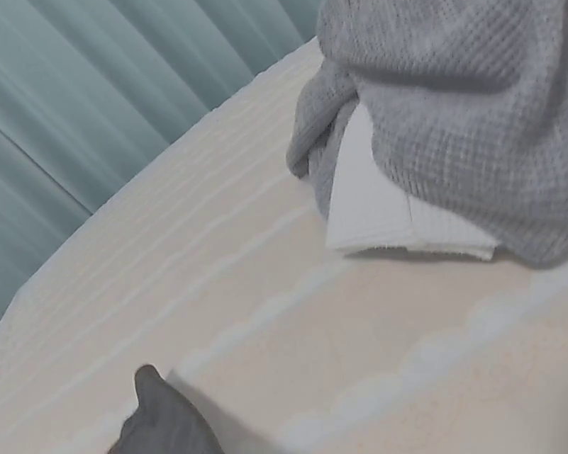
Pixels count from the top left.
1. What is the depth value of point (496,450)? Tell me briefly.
8.5 cm or so.
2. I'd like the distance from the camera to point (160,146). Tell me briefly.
129.6 cm from the camera.
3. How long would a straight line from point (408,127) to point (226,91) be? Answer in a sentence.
It's about 124.0 cm.
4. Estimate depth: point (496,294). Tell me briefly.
Close to 12.6 cm.
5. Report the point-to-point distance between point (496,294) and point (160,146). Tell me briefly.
Close to 131.9 cm.
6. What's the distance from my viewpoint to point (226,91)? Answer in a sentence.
It's 126.3 cm away.
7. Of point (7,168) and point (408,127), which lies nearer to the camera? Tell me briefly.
Point (408,127).
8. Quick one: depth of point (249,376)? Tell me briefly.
16.4 cm, roughly.
